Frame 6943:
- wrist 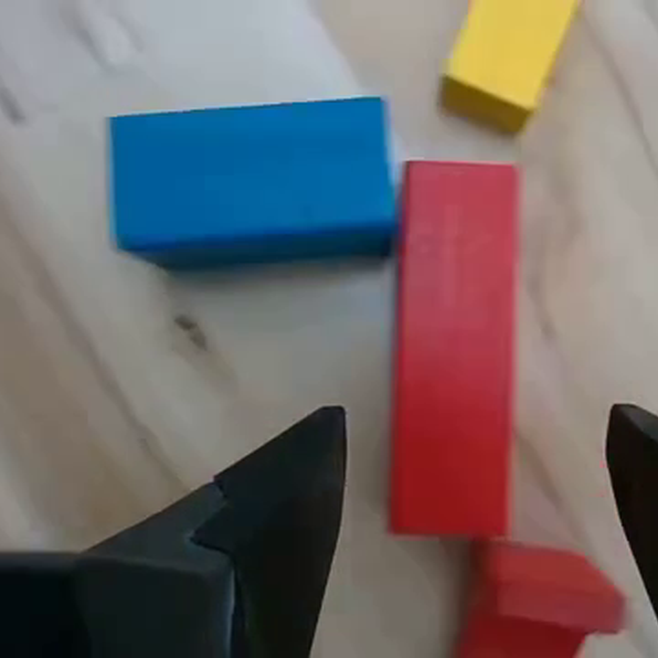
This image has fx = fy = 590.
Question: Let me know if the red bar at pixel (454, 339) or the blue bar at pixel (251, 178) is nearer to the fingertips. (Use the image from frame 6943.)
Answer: The red bar

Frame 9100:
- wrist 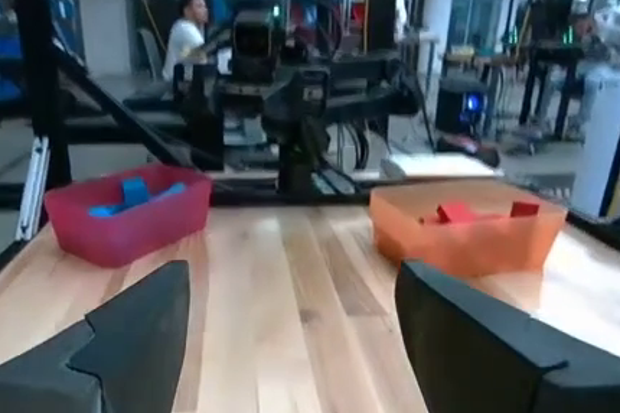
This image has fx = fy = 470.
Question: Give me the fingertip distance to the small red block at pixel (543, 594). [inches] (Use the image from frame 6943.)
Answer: 1.7 inches

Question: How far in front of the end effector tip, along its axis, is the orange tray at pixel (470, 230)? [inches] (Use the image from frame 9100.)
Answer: 13.6 inches

